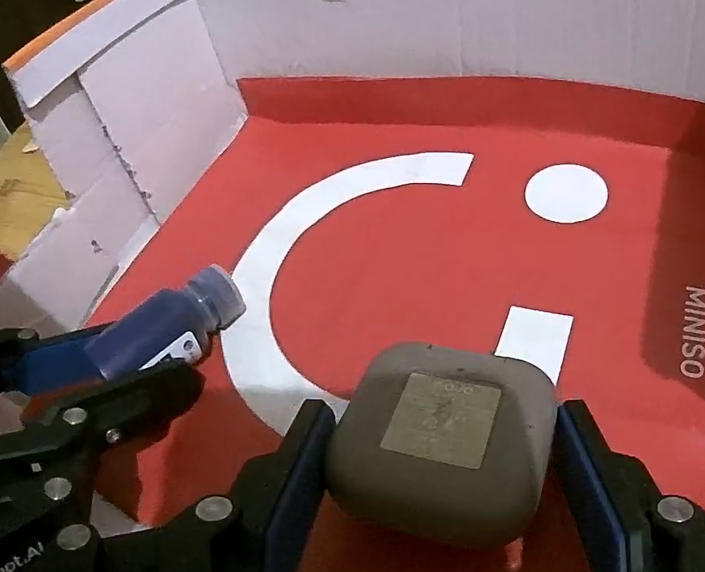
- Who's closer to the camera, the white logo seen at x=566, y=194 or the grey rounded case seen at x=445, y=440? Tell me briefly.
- the grey rounded case
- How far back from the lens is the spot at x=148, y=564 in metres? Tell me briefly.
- 0.070 metres from the camera.
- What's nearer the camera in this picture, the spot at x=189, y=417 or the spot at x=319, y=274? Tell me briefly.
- The spot at x=189, y=417, by the look of it.
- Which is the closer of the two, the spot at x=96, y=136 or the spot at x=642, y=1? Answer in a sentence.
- The spot at x=642, y=1 is closer to the camera.
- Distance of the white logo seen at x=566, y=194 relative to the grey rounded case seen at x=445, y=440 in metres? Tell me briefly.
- Somewhere around 0.118 metres.
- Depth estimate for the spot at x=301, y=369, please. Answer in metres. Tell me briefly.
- 0.160 metres, roughly.
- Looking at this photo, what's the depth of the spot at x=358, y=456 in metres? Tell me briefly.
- About 0.102 metres.
